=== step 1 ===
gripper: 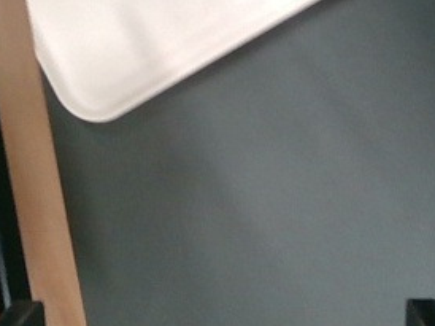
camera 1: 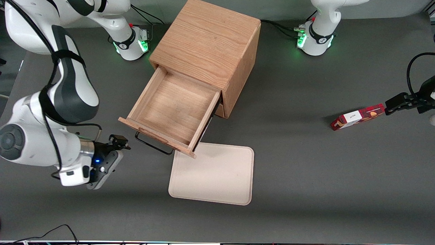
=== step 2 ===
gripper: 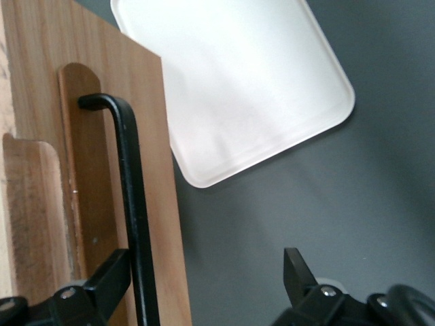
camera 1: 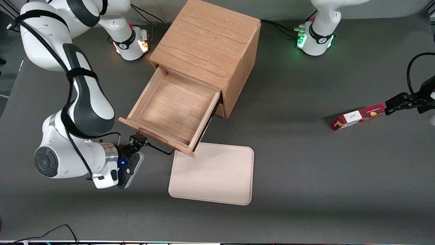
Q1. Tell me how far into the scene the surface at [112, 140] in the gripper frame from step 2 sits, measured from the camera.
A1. 174 mm

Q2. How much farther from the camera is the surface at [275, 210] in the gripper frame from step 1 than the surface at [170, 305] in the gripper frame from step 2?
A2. 242 mm

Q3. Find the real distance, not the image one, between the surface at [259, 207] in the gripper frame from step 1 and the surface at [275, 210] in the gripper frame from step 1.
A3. 12 mm

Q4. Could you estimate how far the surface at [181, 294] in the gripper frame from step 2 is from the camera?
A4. 232 mm

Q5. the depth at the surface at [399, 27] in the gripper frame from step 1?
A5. 416 mm

